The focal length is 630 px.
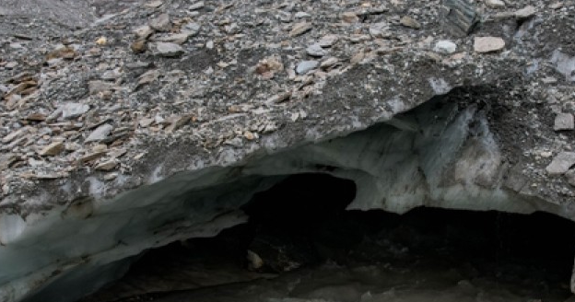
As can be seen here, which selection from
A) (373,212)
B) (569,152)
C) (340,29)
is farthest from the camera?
(373,212)

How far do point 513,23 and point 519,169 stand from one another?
161 centimetres

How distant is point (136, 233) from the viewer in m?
5.79

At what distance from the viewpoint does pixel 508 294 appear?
5663 mm

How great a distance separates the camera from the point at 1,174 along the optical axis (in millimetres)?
4999

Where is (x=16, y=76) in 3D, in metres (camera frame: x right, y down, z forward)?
(-2.69, -0.72, 6.71)

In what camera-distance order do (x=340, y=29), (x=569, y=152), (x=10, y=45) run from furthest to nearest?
1. (x=10, y=45)
2. (x=340, y=29)
3. (x=569, y=152)

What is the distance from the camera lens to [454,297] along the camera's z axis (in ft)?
18.7

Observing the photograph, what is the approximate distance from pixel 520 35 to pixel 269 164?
2559mm

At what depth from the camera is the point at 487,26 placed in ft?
18.8

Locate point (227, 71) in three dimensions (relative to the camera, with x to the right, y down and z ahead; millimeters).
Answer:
(-526, -707, 5797)

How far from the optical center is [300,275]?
6.54 meters

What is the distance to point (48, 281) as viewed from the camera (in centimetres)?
541

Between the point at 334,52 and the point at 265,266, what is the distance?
2.46 metres

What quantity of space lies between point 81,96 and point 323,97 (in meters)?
2.30

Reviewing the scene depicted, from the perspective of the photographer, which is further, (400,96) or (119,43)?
(119,43)

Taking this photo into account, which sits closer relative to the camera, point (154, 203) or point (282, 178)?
point (154, 203)

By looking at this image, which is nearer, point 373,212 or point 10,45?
point 373,212

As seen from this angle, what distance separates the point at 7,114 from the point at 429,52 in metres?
3.79

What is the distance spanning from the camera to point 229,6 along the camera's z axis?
24.0 feet

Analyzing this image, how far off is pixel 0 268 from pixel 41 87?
200cm

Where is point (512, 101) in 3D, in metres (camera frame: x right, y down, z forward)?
(1.92, -0.42, 5.20)

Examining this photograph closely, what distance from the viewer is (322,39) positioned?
5.88 m
